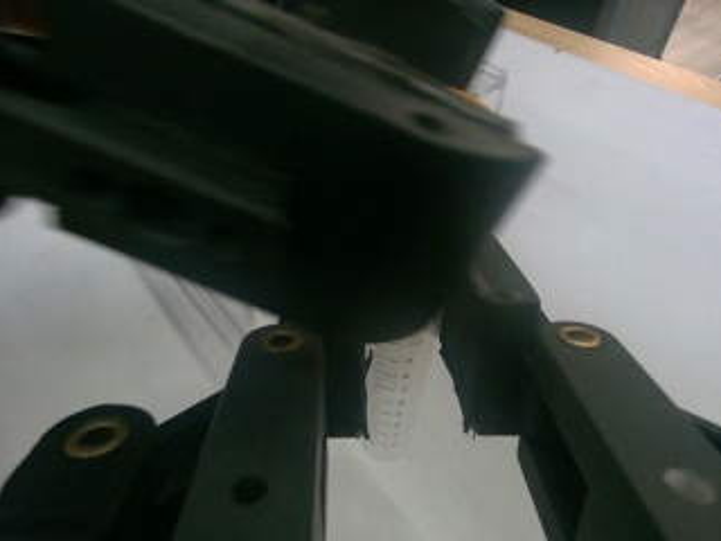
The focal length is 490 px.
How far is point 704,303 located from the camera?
0.737ft

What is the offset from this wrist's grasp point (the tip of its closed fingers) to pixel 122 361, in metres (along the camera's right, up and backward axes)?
(-0.110, -0.032, -0.094)

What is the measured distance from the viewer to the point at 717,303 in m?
0.23

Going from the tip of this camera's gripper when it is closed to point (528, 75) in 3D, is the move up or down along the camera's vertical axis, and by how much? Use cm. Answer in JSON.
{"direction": "up", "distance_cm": 16.1}

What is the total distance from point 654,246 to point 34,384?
0.29 m

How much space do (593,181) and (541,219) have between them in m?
0.05

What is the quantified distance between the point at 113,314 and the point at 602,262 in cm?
23.6

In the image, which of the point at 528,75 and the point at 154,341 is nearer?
the point at 154,341

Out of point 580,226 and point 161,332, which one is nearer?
point 161,332

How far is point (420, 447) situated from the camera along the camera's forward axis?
179 mm

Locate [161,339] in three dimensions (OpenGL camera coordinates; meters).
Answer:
(-0.087, -0.030, -0.214)

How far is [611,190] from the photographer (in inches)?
11.19

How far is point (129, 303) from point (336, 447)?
0.396 feet

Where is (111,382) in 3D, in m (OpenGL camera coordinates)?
(-0.101, -0.045, -0.200)

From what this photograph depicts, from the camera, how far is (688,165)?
0.30 m

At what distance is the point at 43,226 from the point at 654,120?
393mm

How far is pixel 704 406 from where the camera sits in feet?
0.62

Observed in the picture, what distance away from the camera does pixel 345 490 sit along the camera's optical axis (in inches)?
6.63

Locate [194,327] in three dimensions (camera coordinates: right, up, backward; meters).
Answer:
(-0.073, -0.026, -0.219)

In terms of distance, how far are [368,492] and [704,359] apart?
15.2 centimetres

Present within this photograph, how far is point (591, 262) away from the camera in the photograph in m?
0.24

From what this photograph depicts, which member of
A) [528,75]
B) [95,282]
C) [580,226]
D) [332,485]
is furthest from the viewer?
[528,75]

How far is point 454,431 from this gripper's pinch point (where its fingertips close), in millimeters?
92

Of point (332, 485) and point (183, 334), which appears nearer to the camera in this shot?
point (332, 485)

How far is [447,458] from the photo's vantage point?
176 mm

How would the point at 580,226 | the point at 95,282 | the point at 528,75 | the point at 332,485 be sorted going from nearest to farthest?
the point at 332,485 → the point at 95,282 → the point at 580,226 → the point at 528,75

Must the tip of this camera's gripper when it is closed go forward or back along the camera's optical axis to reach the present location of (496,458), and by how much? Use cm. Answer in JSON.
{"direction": "forward", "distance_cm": 6.3}
